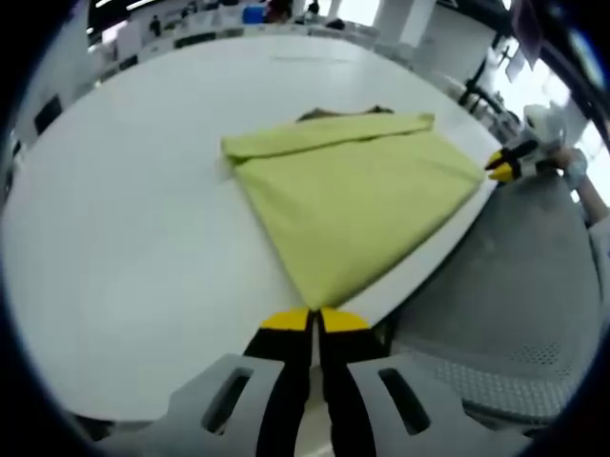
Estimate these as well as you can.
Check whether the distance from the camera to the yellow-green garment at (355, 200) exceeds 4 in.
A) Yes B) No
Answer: A)
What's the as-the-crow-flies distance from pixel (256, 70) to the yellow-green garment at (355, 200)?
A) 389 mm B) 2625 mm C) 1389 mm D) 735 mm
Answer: A)
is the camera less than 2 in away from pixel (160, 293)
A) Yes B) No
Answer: B)
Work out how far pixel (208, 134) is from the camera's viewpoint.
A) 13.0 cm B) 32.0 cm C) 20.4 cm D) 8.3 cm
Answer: C)
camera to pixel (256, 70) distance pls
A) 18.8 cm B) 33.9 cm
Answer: B)
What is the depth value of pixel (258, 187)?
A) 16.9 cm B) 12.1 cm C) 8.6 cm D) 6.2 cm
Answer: A)
